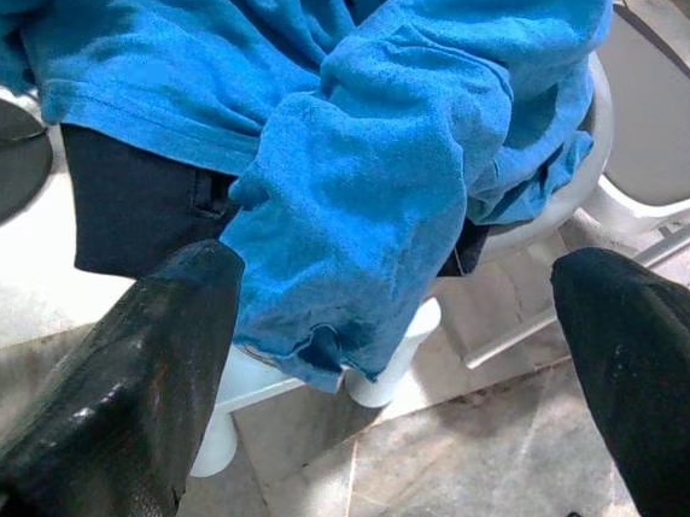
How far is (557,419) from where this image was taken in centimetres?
77.5

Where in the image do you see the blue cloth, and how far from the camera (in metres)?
(361, 209), 0.145 metres

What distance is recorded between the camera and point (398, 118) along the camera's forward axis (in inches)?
5.56

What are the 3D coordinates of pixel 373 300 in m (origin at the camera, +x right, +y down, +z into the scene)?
(0.009, 0.013, 0.153)

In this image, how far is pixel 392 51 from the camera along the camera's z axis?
15.4 centimetres

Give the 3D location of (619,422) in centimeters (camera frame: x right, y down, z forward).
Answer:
(4.5, 2.7, 7.9)

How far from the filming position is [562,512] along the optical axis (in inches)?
27.52

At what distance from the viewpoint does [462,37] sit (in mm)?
157

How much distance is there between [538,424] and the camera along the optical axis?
0.77 metres

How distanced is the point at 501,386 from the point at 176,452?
0.79 meters

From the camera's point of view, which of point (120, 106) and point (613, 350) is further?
point (120, 106)

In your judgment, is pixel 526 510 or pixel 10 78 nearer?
pixel 10 78

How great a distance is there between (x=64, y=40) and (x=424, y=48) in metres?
0.13

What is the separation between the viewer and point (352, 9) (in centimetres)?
19.9

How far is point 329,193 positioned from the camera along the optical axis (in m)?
0.15

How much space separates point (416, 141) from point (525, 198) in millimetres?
102

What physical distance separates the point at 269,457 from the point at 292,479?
0.138 feet

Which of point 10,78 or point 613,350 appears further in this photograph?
point 10,78
